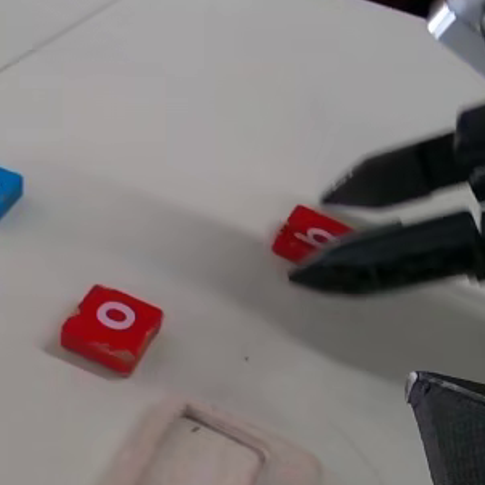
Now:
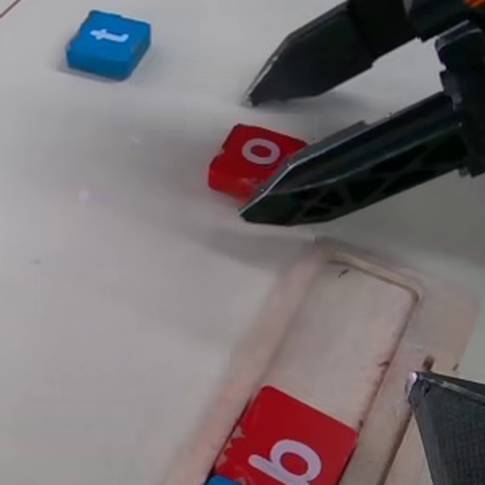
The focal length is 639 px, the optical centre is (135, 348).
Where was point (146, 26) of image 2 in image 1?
[19, 178]
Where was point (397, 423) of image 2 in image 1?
out of view
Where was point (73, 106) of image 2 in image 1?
out of view
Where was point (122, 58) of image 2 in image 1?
out of view
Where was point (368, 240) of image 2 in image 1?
[217, 399]
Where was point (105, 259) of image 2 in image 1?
out of view
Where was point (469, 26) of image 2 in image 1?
moved
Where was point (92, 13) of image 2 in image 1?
out of view
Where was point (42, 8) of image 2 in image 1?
out of view
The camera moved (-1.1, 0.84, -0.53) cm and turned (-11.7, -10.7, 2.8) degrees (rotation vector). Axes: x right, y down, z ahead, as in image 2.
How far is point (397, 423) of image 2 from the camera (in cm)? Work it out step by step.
Match in image 1: out of view, so can't triangulate
Depth by eye ≈ 18.9 cm
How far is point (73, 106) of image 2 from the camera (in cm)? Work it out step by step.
Match in image 1: out of view, so can't triangulate
Depth by eye ≈ 26.9 cm
